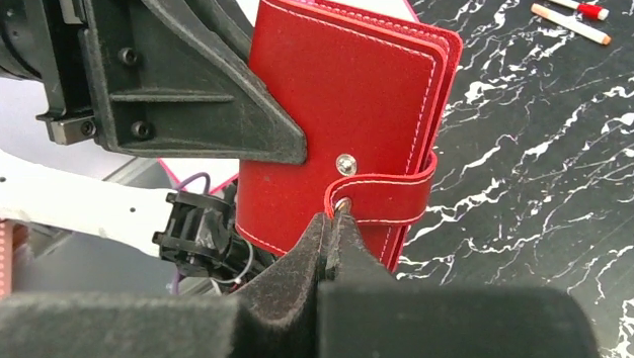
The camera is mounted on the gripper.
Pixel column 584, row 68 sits 54.3 cm from the camera.
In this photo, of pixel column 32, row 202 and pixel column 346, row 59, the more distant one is pixel column 32, row 202.
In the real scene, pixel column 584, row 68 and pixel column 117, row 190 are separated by 58.7 cm, point to point.
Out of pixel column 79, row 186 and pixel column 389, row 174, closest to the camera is pixel column 389, row 174.
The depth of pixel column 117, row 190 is 48.5 cm.
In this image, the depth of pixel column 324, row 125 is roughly 15.8 cm.
